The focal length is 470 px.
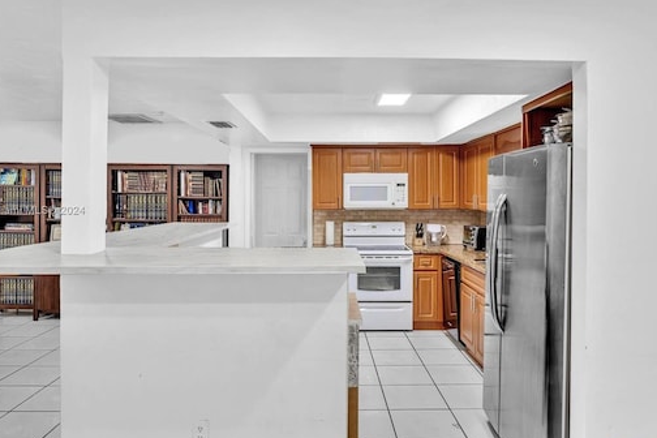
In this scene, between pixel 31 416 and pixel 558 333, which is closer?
pixel 558 333

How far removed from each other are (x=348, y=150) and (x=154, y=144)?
8.39ft

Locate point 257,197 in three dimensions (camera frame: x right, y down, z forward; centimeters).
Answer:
(-95, -29, 630)

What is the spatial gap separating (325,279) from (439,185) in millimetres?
3893

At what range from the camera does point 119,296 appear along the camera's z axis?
2.14m

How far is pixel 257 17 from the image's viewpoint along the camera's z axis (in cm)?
206

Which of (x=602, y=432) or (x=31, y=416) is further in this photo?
(x=31, y=416)

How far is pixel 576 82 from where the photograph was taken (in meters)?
2.14

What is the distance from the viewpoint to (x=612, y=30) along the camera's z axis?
2.06m

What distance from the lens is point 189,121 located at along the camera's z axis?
409 centimetres

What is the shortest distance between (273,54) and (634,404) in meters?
2.25

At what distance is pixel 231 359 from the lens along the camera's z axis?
2180 mm

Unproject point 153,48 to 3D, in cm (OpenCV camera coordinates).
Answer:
(-77, -75, 206)

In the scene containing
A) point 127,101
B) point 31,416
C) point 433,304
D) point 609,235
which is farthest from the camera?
point 433,304

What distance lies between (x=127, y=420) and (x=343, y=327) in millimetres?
1081

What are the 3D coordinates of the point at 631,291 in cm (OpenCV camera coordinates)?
(137, 33, 211)

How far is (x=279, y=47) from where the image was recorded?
2061mm

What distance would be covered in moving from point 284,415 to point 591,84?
80.8 inches

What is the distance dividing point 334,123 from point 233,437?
3.87 meters

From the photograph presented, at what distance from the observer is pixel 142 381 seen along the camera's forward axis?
2176 mm

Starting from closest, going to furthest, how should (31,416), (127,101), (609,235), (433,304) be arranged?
1. (609,235)
2. (31,416)
3. (127,101)
4. (433,304)

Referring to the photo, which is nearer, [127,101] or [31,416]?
[31,416]

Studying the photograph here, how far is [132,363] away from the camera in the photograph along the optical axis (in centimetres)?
217
